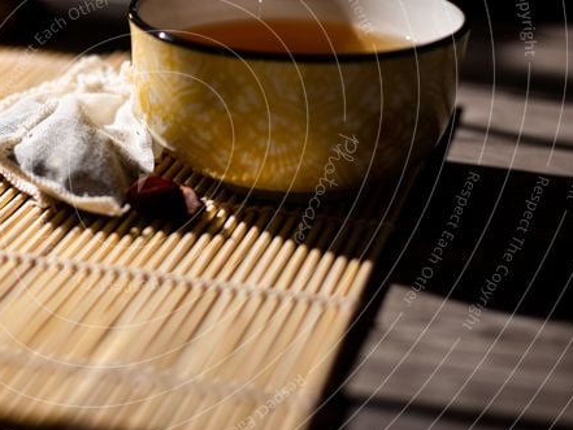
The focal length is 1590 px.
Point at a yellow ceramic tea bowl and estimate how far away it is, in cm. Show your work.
Location: (295, 90)
Opposite edges: (134, 74), (456, 85)
Size in the image = sqrt((456 - 134)^2 + (85 - 74)^2) = 322 px
Real size ≈ 10.6 cm
Distance from the camera = focal length * real size / size in the image = 1590 * 10.6 / 322 = 52.3 cm
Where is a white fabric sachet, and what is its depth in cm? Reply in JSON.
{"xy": [70, 138], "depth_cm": 53.5}
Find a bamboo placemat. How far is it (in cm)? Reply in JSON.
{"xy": [109, 281], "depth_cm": 49.5}
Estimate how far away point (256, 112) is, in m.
0.514
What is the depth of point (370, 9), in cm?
58.6
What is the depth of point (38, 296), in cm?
48.5
